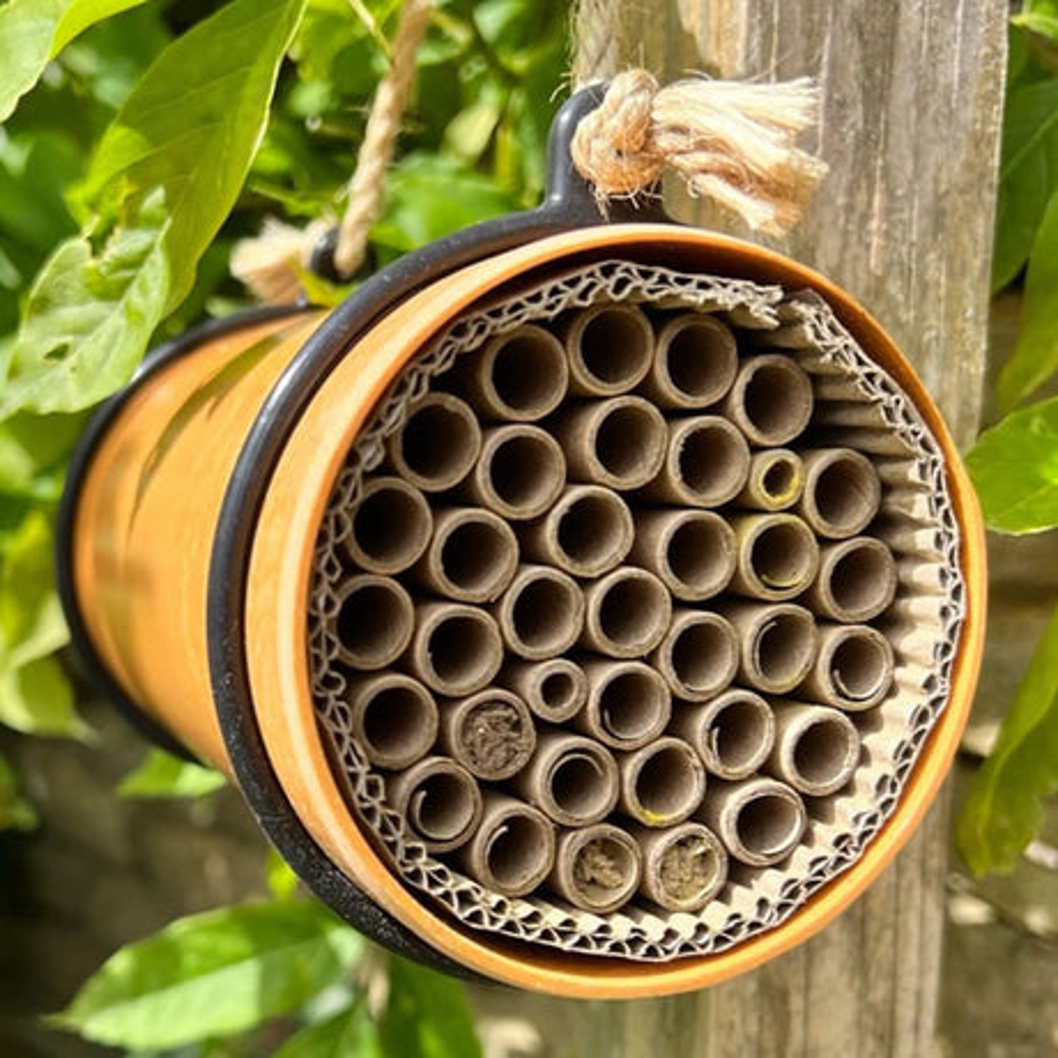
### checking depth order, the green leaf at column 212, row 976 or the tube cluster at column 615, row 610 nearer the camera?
tube cluster

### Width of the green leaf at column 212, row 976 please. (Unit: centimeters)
1.9

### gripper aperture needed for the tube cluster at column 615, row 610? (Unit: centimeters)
6.3

